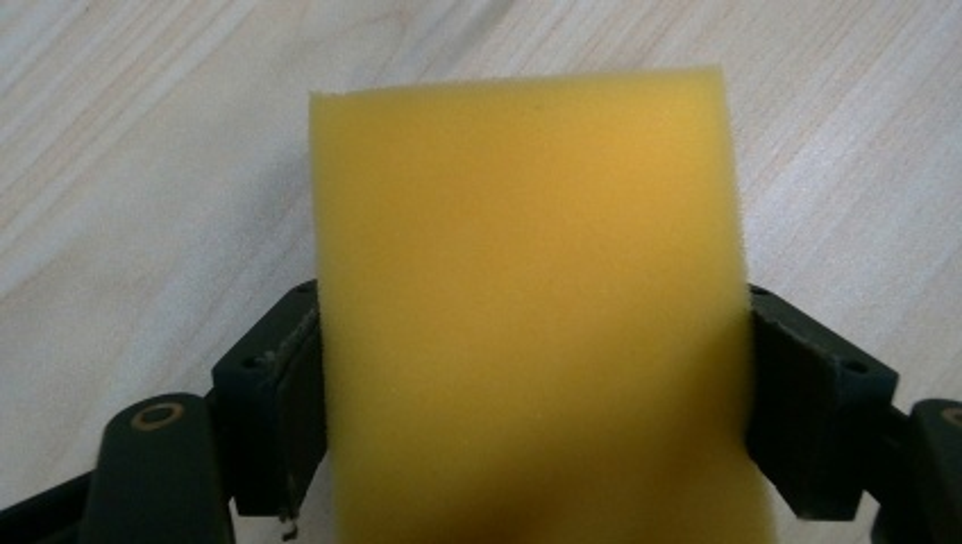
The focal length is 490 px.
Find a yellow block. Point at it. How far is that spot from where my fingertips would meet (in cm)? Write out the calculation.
Where the fingertips would meet: pixel (523, 304), depth ≈ 11.4 cm
Yellow block: pixel (532, 273), depth ≈ 7.8 cm
Ahead = object depth - fingertip depth = 7.8 - 11.4 = -3.6 cm
Right of the fingertips ≈ -0.2 cm
Down from the fingertips ≈ -0.7 cm
Distance = √(ahead² + right² + down²) = √((-3.6)² + (-0.2)² + (-0.7)²) = 3.7 cm
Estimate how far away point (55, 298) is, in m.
0.106
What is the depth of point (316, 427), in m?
0.079
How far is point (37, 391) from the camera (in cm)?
10.6
